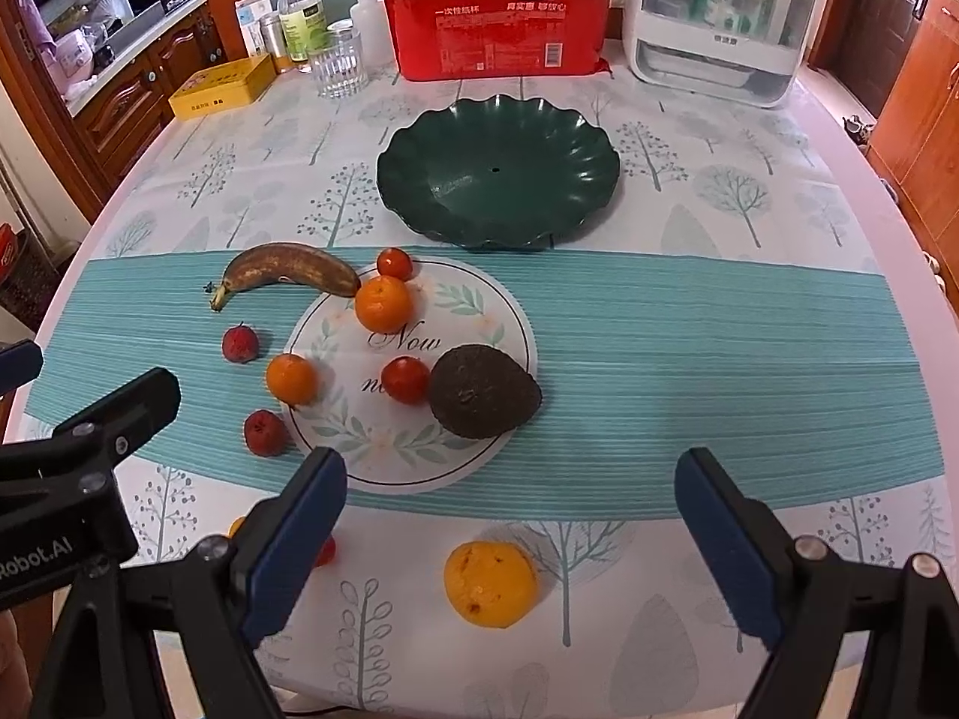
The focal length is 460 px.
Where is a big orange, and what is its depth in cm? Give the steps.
Position in the image: (381, 301)
Opposite edges: (354, 304), (413, 304)
Apparent span = 413 − 354 = 59 px
Actual span ≈ 4.6 cm
Depth = focal length × actual span / apparent span = 460 × 4.6 / 59 = 35.9 cm
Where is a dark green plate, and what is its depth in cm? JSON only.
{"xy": [498, 173], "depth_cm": 44.7}
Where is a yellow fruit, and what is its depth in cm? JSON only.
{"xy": [490, 579], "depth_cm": 21.8}
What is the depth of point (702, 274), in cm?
38.5
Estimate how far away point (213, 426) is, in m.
0.312
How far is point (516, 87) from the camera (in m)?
0.560
